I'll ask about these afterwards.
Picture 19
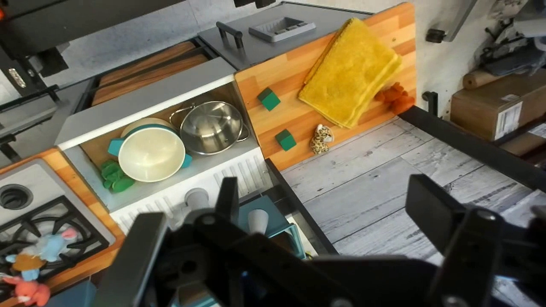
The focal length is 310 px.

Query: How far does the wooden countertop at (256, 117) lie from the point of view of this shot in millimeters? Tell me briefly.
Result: 612 millimeters from the camera.
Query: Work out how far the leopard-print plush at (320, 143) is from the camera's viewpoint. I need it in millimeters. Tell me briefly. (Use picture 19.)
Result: Its depth is about 678 millimeters.
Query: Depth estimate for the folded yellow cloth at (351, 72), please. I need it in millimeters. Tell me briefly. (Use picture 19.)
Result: Around 619 millimeters.
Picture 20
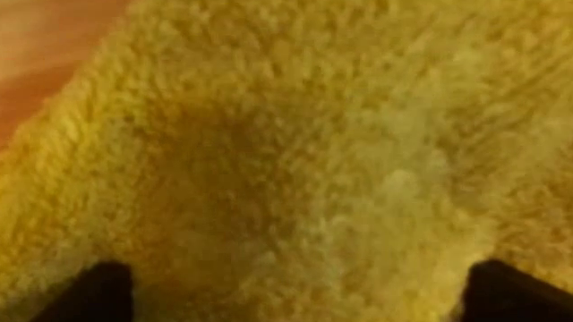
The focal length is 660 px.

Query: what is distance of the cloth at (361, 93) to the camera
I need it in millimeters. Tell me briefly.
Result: Roughly 124 millimeters.
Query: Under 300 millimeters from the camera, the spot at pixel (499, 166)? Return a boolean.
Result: true
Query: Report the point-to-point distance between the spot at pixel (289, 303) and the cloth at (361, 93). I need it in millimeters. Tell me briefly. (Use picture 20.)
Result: approx 45 millimeters
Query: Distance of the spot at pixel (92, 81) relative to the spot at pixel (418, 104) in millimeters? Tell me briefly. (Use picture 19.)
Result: Around 1294 millimeters.
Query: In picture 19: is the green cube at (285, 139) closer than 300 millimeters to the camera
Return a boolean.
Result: false
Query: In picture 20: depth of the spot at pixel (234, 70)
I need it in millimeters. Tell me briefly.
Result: It's roughly 119 millimeters from the lens.
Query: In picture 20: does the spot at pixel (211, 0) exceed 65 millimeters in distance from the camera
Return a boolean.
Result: true
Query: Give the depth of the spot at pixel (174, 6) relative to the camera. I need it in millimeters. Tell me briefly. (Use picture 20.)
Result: It's about 115 millimeters away.
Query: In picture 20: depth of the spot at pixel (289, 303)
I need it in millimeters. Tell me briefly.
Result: Maybe 137 millimeters.
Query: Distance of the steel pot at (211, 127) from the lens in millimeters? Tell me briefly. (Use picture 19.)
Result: Maybe 663 millimeters.
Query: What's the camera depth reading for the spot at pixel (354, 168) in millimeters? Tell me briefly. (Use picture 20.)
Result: 129 millimeters.
